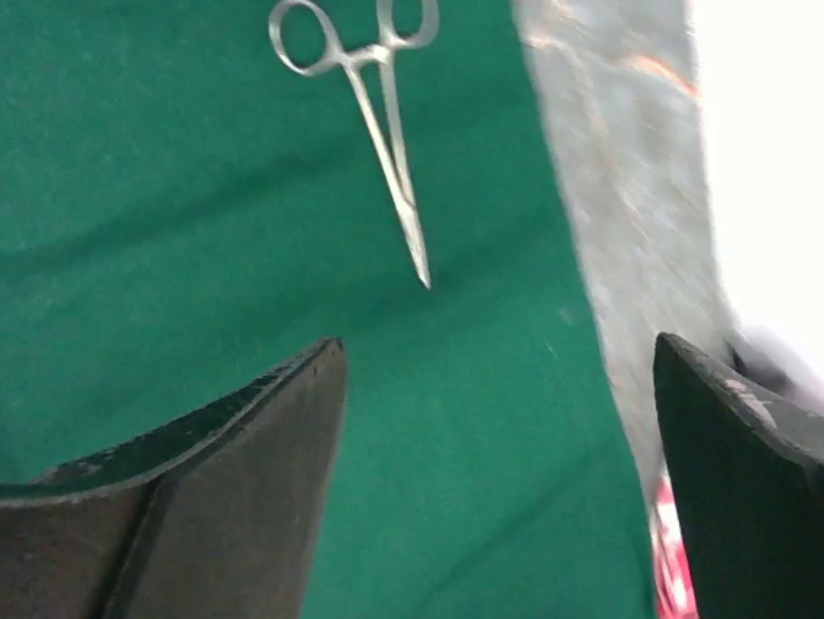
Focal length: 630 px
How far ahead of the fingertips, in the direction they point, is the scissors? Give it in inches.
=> approx. 6.4 inches
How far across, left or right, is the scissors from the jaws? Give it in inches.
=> left 2.1 inches
